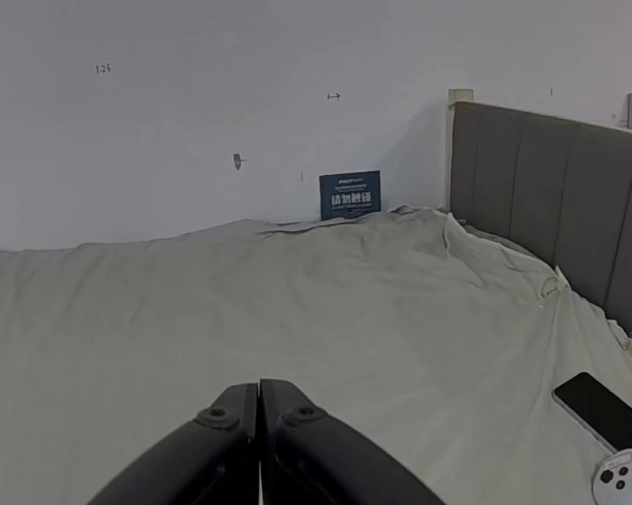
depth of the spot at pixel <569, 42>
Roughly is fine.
121 centimetres.
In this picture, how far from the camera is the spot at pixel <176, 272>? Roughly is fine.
91 centimetres.
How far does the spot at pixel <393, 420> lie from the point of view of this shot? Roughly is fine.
51 centimetres.
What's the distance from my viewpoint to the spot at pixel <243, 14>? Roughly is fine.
101 centimetres.
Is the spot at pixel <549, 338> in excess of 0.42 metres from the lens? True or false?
True.
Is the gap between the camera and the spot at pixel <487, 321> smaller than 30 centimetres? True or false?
False.
